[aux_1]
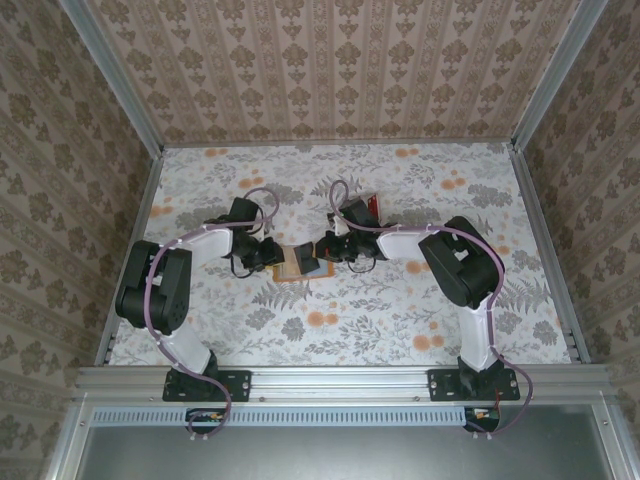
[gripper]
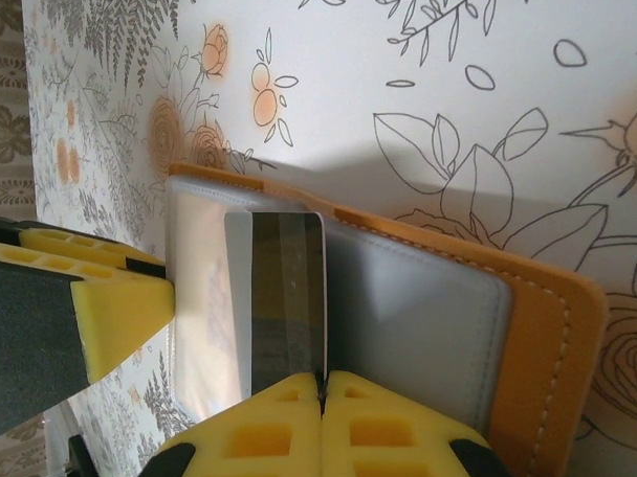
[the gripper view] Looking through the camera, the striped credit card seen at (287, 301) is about 10.1 centimeters away.
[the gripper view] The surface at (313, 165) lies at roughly 11.7 centimeters from the camera.
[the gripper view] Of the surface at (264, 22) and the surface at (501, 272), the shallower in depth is the surface at (501, 272).
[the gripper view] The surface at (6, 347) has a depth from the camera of 12.2 centimeters.
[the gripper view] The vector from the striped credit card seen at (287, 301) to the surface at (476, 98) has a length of 6.2 centimeters.
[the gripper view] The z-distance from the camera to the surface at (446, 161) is 8.7 centimeters.
